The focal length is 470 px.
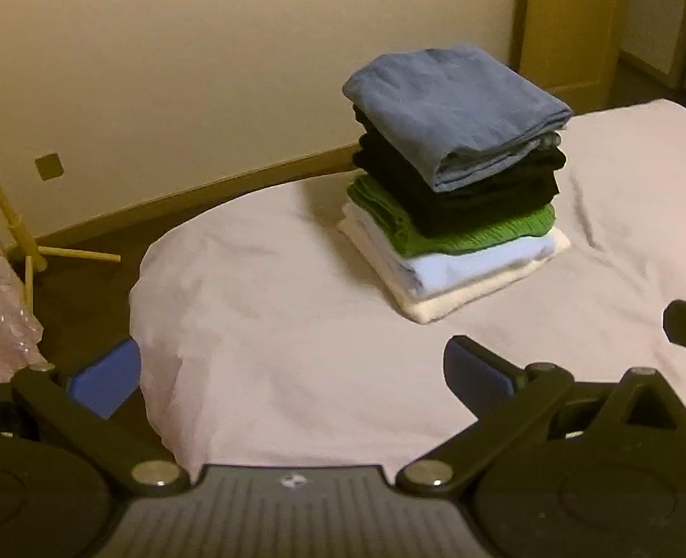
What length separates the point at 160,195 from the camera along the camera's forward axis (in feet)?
5.399

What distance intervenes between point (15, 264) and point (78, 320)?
340 mm

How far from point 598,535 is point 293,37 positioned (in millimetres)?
1666

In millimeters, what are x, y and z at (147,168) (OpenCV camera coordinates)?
(-710, -395, 1540)

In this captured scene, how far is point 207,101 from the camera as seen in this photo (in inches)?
58.13

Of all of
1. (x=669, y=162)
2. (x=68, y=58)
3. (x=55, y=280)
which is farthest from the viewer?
(x=55, y=280)

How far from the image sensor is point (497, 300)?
0.681 m

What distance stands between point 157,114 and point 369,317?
3.934ft

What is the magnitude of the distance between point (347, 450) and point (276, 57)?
1.396m

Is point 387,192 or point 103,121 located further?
point 103,121

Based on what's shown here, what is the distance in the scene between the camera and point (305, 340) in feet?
1.978

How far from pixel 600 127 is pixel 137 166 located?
1499 mm

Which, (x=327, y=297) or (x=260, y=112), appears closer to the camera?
(x=327, y=297)

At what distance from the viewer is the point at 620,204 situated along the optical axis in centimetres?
79.0

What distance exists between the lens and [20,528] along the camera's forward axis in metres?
0.043

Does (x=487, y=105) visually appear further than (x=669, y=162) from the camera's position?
No

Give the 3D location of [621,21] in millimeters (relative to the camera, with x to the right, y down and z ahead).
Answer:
(1533, -1296, 1846)

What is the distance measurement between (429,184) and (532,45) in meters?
1.691

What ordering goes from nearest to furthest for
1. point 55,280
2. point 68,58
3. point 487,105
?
point 487,105, point 68,58, point 55,280

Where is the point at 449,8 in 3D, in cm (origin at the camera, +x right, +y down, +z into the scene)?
(46.0, -107.9, 161.1)

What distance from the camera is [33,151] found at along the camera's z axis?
1271 millimetres

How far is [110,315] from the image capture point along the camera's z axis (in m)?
1.372

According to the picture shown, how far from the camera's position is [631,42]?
267.3cm
